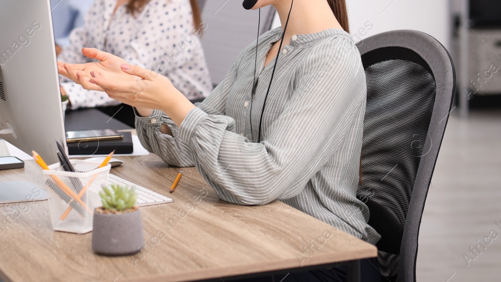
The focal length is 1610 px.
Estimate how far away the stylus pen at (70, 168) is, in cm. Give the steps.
Edge pixels: (56, 141), (80, 190)
Physical span across the view ≈ 10.3 cm
Apparent span = √((80 - 56)² + (190 - 141)²) = 55 px
Distance from the camera = focal length · physical span / apparent span = 1610 · 10.3 / 55 = 301.5 cm
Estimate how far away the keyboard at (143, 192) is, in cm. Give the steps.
Edge pixels: (108, 176), (172, 202)
Physical span across the view ≈ 13.6 cm
Apparent span = √((172 - 108)² + (202 - 176)²) = 69 px
Distance from the camera = focal length · physical span / apparent span = 1610 · 13.6 / 69 = 317.3 cm
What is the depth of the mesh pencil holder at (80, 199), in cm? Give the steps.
Edge pixels: (76, 171), (76, 233)
Physical span across the view ≈ 11.6 cm
Apparent span = 233 - 171 = 62 px
Distance from the camera = focal length · physical span / apparent span = 1610 · 11.6 / 62 = 301.2 cm
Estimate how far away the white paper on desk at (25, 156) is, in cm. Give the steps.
Edge pixels: (9, 152), (141, 144)
Physical span across the view ≈ 29.3 cm
Apparent span = √((141 - 9)² + (152 - 144)²) = 132 px
Distance from the camera = focal length · physical span / apparent span = 1610 · 29.3 / 132 = 357.4 cm
